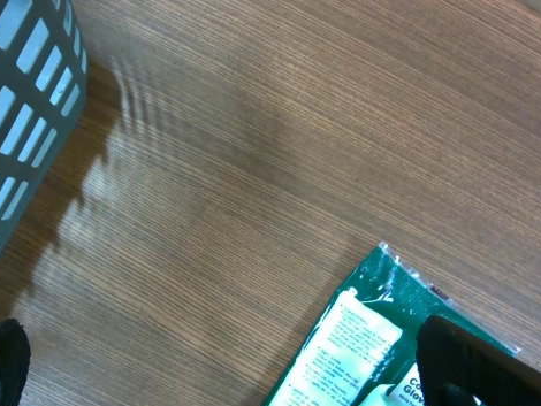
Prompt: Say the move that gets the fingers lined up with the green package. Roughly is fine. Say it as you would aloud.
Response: right by ninety-three millimetres, down by one hundred fifty-three millimetres

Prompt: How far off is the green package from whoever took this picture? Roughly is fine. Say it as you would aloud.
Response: two hundred sixty-eight millimetres

